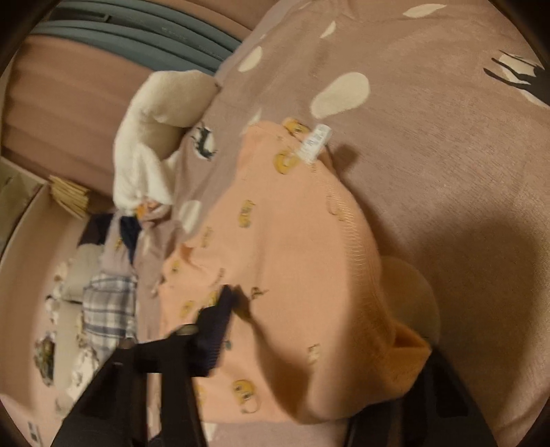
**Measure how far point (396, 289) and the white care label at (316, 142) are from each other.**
~9 cm

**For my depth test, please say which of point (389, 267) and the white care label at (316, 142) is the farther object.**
Looks like the white care label at (316, 142).

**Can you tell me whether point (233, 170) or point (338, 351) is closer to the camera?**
point (338, 351)

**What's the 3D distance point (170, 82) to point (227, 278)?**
The distance is about 41 cm.

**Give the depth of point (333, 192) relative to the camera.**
That's 9 cm.

